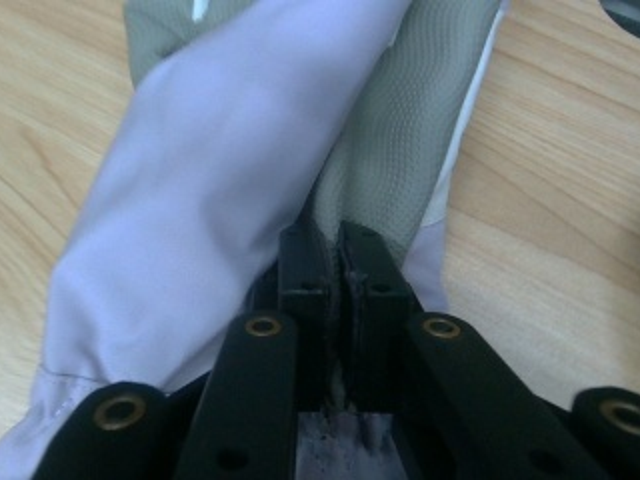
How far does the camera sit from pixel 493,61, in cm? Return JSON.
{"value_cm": 15.5}
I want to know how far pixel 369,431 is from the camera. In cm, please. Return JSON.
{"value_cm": 8.4}
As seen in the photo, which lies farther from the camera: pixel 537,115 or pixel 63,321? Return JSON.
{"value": "pixel 537,115"}
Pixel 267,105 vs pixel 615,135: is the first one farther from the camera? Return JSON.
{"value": false}
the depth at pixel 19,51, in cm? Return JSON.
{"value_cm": 14.7}
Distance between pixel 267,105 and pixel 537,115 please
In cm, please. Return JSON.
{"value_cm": 10.7}
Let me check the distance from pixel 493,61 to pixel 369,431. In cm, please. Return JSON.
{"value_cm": 13.1}
